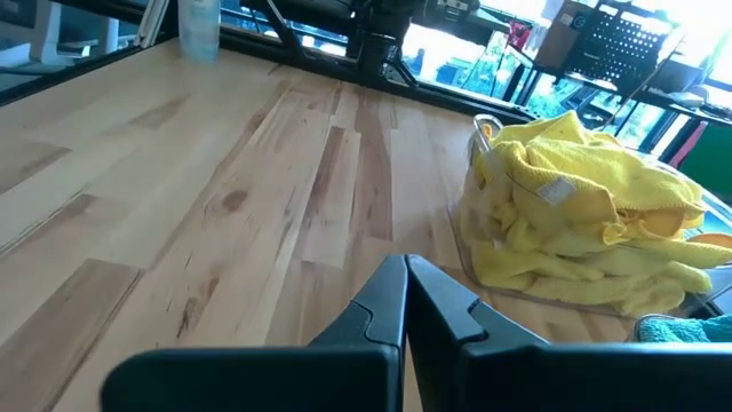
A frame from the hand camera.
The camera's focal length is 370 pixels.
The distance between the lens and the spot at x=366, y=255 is 13.1 inches.
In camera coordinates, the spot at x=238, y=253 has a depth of 11.6 inches.
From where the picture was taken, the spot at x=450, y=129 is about 25.8 inches away.
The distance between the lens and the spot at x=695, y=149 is 113.7 inches.
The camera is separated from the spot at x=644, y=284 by 12.8 inches.
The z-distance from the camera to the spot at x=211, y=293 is 10.2 inches.
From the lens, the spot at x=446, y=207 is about 17.2 inches away.
